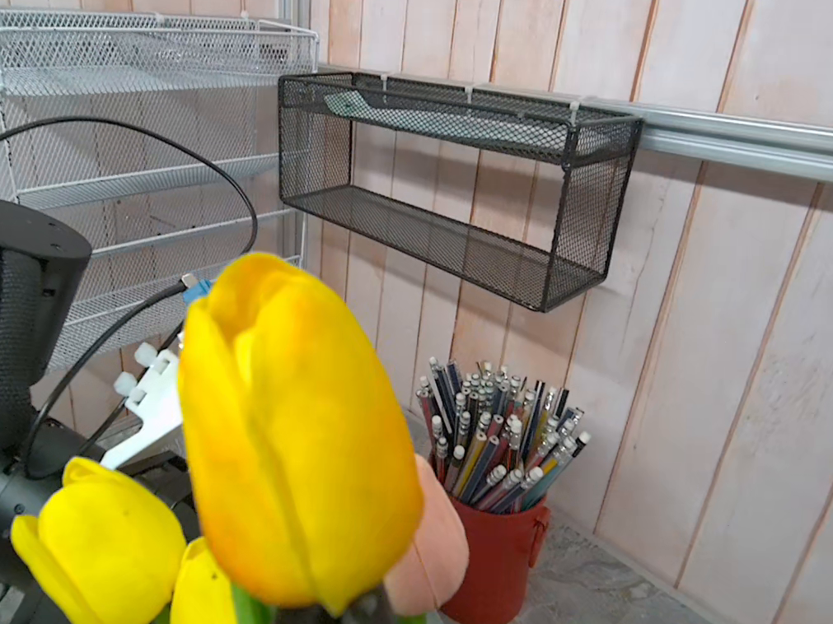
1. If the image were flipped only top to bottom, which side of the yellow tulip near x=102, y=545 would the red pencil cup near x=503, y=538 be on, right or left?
Right
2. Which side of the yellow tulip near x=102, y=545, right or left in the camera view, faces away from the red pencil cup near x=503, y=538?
Left
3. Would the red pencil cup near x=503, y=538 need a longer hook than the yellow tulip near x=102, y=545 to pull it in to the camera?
Yes
